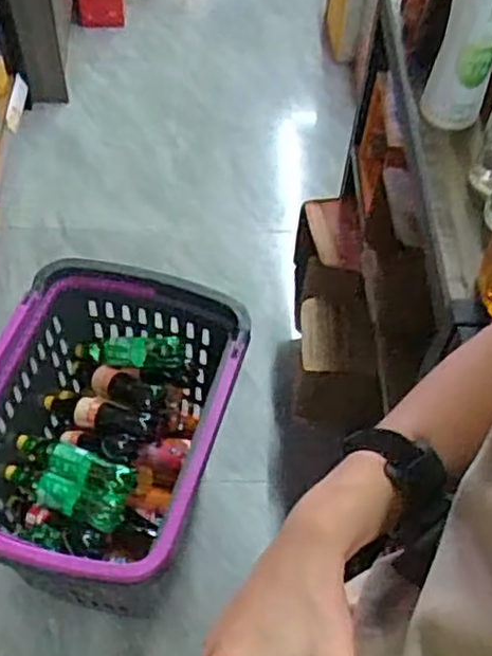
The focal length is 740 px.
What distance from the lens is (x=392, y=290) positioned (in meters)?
1.241

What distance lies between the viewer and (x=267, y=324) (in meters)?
2.206

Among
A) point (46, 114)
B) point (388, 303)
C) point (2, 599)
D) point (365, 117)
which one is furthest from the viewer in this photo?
point (46, 114)

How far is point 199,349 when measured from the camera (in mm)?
1562

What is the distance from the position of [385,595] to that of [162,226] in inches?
75.94

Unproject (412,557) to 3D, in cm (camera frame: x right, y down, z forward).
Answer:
(11.0, 15.2, 47.9)

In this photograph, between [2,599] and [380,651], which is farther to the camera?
[2,599]

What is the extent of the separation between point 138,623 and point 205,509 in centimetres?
29.6

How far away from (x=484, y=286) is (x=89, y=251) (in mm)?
1624

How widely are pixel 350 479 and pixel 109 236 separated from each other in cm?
199.9

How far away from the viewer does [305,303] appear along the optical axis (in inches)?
65.57

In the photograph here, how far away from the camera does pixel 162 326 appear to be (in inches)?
60.22

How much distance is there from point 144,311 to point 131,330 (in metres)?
0.055

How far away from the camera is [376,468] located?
1.523 feet

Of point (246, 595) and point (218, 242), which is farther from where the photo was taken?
point (218, 242)

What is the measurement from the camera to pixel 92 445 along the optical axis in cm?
142.7

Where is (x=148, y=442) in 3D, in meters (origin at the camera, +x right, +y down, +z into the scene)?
(-0.200, 0.236, 1.489)

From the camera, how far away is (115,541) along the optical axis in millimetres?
1327

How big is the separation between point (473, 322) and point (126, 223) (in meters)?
1.584

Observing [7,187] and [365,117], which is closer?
[365,117]

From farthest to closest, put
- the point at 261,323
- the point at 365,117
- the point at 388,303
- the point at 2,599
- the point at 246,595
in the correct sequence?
the point at 261,323 > the point at 365,117 > the point at 2,599 > the point at 388,303 > the point at 246,595

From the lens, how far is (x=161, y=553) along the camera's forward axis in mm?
1111

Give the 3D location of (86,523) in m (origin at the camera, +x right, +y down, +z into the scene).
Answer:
(-0.295, 0.360, 1.324)
